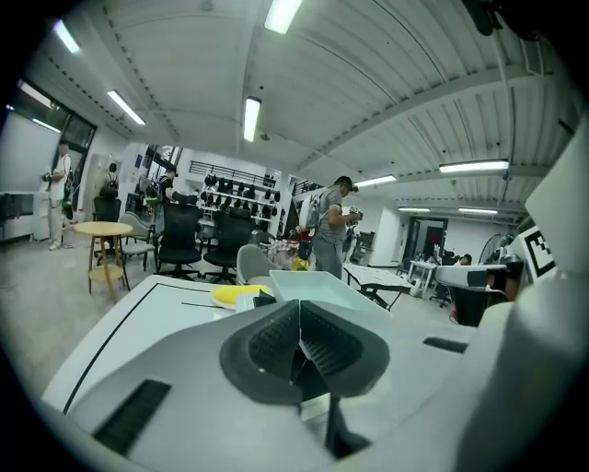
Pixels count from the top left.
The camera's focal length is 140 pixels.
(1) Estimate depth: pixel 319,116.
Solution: 1843 mm.
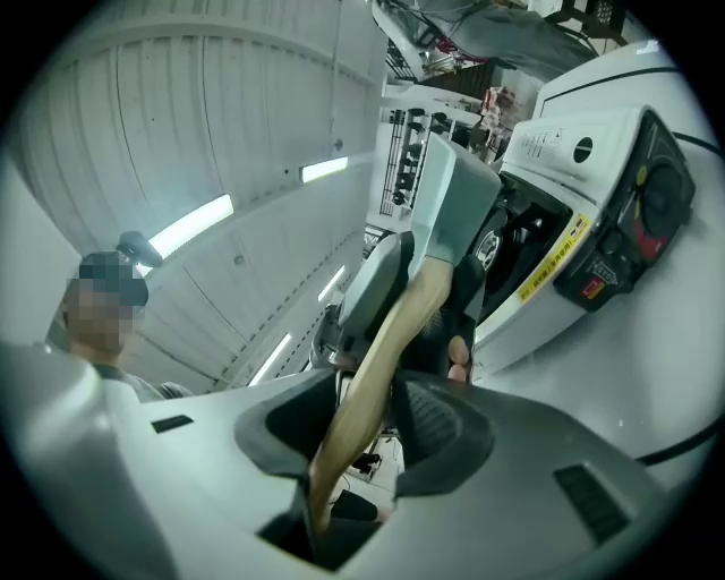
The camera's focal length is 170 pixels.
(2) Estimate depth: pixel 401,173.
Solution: 2777 mm.
